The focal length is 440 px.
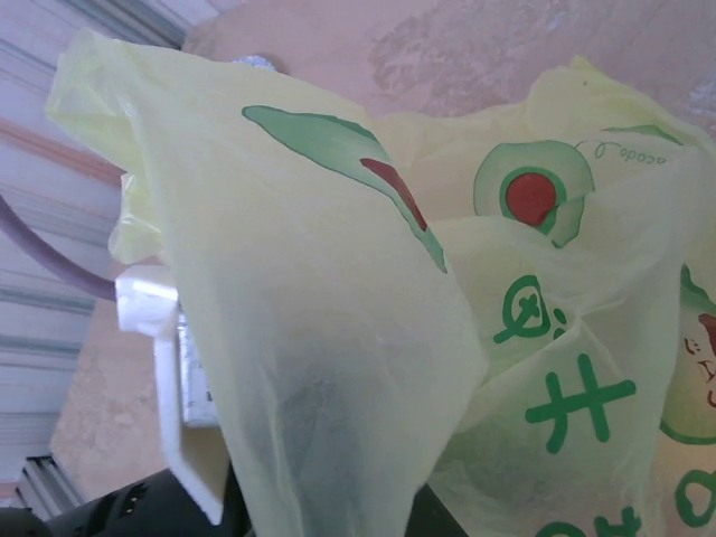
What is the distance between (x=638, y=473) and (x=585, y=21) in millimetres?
287

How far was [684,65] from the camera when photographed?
257 mm

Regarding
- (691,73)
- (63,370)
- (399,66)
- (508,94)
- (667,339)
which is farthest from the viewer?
(63,370)

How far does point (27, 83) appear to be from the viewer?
62.8 centimetres

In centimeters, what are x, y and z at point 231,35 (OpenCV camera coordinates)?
(-18.0, -33.3, 63.2)

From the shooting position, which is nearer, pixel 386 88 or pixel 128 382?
pixel 386 88

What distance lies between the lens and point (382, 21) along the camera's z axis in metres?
0.435

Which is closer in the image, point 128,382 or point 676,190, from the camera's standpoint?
point 676,190

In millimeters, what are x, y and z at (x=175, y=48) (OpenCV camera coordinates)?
(-312, -376, 756)

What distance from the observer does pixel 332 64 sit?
1.528 feet

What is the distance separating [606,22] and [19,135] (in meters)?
0.734

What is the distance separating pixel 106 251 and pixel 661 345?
2.555ft

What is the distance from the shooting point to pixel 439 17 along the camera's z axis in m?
0.389

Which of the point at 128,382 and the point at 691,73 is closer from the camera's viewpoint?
the point at 691,73

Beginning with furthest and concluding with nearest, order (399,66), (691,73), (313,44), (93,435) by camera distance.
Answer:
(93,435) > (313,44) > (399,66) > (691,73)

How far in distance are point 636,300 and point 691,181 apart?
59 millimetres

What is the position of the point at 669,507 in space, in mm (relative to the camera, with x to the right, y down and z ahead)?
(122, 94, 169)

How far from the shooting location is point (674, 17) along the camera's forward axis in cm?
26.8

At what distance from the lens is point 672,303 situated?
0.173 metres

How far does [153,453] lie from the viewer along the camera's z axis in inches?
19.01

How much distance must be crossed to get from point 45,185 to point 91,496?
1.465ft

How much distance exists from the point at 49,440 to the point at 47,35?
0.620 metres

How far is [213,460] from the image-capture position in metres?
0.124
